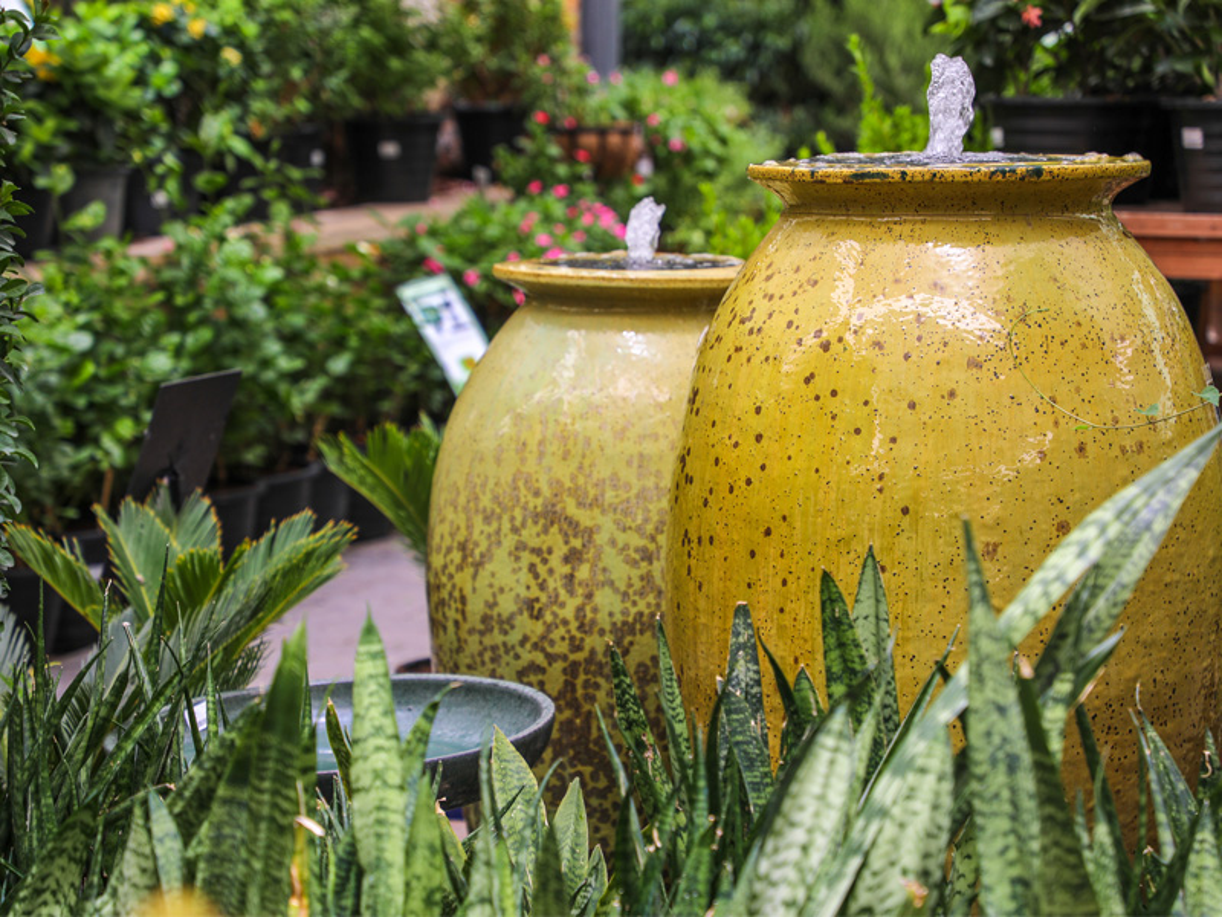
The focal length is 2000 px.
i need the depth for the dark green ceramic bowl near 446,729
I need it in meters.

2.68 m.

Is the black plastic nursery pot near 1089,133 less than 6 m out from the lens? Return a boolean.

True

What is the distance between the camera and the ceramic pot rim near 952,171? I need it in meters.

2.31 m.

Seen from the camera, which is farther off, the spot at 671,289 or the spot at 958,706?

The spot at 671,289.

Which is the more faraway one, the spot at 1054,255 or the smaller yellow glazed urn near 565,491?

The smaller yellow glazed urn near 565,491.

